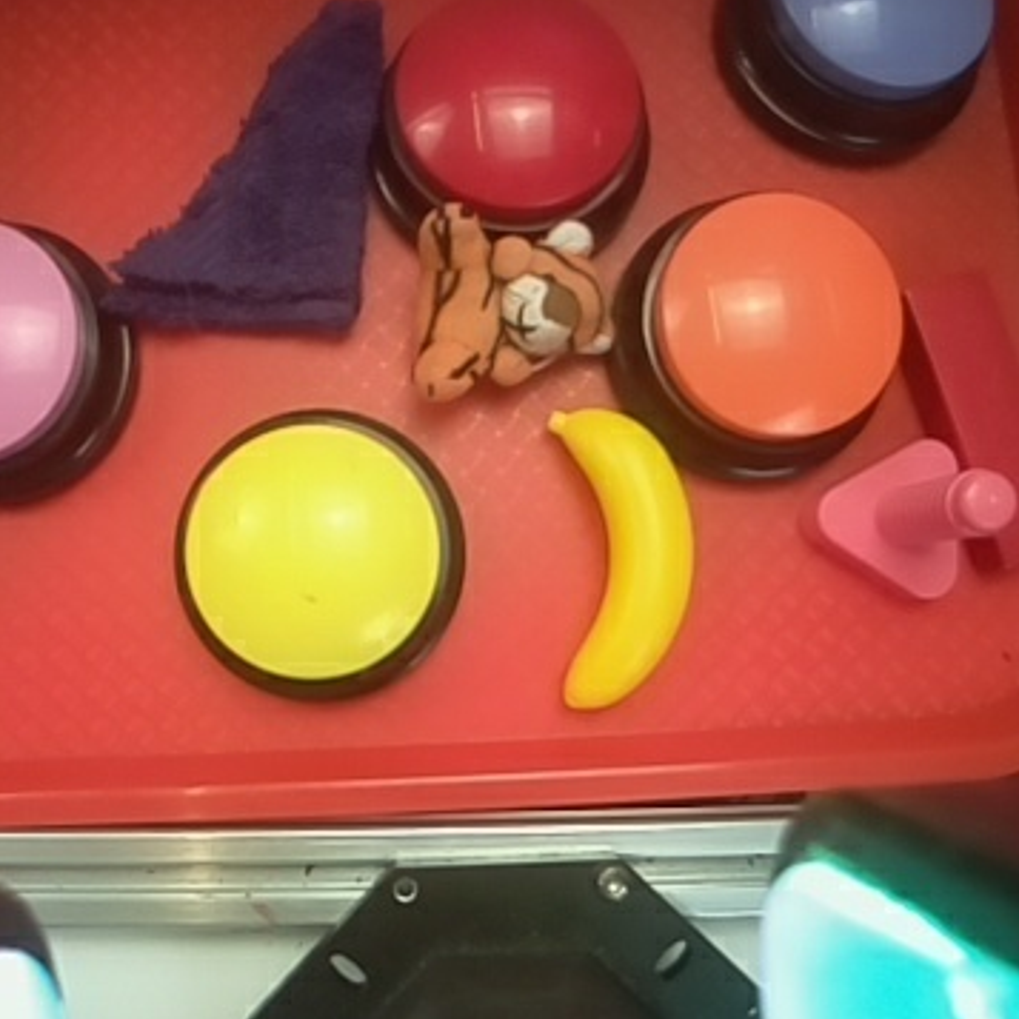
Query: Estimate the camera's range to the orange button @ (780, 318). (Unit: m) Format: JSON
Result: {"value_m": 0.259}
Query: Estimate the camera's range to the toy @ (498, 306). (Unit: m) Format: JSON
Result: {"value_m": 0.266}
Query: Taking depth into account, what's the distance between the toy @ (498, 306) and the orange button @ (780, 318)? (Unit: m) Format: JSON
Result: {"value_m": 0.079}
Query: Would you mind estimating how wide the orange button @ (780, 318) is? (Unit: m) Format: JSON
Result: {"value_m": 0.076}
